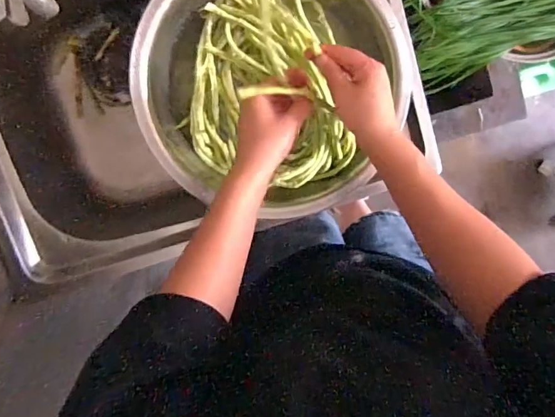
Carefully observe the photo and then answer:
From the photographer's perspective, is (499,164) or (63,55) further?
(499,164)

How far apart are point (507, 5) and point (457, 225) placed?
0.49 m

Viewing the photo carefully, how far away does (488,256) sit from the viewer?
365 millimetres

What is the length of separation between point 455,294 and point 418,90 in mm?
292

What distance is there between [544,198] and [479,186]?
225 mm

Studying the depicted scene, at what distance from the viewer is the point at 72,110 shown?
2.367ft

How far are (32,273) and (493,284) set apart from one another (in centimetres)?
56.5

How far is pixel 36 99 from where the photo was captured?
2.155 feet

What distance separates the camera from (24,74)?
2.062 ft

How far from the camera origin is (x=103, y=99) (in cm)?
74.1

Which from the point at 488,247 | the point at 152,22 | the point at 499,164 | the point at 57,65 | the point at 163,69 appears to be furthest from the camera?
the point at 499,164

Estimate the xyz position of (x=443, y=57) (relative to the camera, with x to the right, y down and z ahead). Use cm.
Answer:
(28.1, -25.3, 67.4)

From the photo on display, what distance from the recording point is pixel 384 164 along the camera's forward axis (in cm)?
41.0

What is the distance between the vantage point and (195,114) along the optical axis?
0.58m

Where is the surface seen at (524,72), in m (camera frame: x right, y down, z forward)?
(0.645, -0.350, 1.022)

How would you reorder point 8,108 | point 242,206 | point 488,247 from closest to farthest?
point 488,247, point 242,206, point 8,108

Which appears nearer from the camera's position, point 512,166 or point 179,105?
point 179,105

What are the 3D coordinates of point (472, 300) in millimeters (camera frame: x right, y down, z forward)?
(172, 79, 379)

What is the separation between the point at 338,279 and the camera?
1.603 ft

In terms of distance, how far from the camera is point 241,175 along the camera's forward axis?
0.43 metres

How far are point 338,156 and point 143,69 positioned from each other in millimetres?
266

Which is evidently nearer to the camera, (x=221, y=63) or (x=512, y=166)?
(x=221, y=63)

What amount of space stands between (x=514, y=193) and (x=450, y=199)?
3.674 ft
